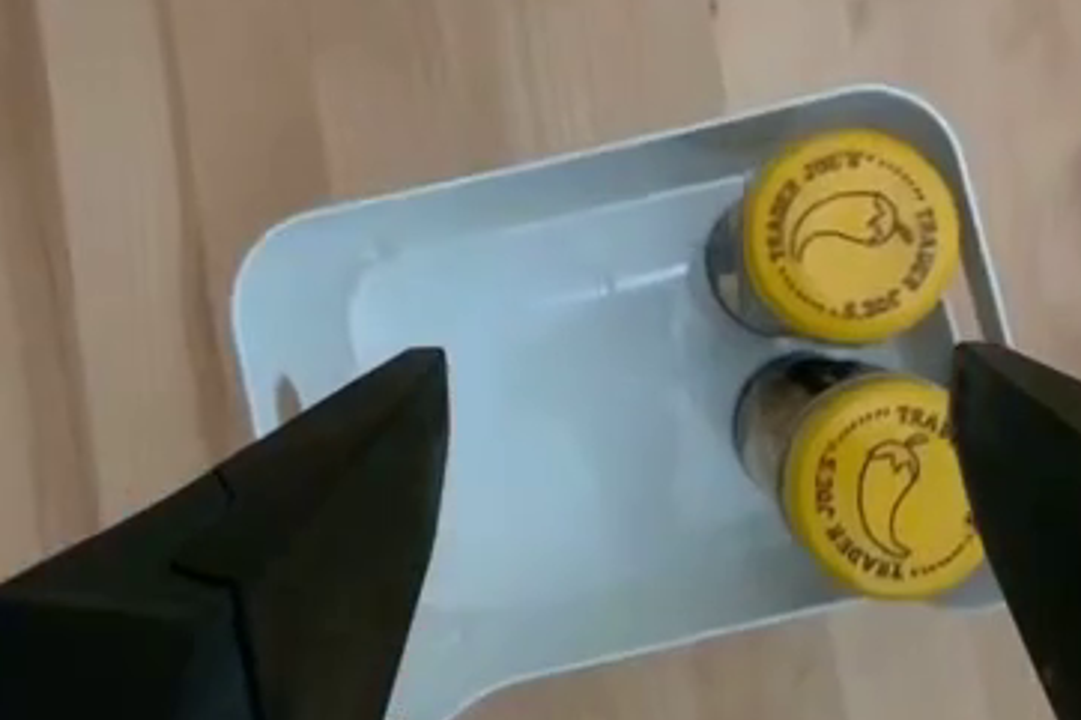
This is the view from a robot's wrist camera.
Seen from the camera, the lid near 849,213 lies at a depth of 21.7 centimeters.
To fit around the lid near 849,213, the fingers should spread 4.7 centimeters.
